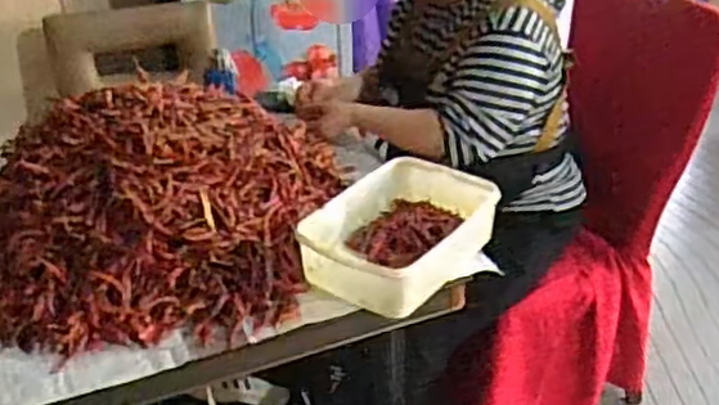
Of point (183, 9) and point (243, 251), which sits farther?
point (183, 9)

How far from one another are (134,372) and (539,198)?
0.78 meters

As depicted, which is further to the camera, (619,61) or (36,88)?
(36,88)

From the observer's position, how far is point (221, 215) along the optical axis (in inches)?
43.88

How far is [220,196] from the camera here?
3.688ft

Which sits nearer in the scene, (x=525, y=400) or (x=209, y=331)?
(x=209, y=331)

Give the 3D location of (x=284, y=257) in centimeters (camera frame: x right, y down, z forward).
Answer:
(-10.7, 7.9, 115.1)

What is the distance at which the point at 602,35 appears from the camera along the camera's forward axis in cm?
166.2

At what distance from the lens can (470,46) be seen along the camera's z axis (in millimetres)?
1359

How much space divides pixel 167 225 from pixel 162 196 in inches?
1.59

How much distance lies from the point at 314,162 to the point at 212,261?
0.26 m

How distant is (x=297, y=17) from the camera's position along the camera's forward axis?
6.721ft

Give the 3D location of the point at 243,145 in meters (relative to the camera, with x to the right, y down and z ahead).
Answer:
(-0.171, -0.084, 1.193)

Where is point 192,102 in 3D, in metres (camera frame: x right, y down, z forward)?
(-0.259, -0.156, 1.255)

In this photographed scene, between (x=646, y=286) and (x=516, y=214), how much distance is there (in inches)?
20.84

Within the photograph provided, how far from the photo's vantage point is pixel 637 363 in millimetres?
1844

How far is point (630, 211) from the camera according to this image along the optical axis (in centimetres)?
172.2

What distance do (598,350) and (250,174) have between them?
885 mm

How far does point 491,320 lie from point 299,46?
0.95 meters

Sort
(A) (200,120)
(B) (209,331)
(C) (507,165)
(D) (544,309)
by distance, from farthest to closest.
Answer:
(D) (544,309), (C) (507,165), (A) (200,120), (B) (209,331)

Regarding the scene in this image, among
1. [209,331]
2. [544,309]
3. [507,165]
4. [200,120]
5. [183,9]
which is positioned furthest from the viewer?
[183,9]

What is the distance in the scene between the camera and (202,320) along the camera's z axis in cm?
108.9

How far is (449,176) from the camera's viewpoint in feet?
4.17
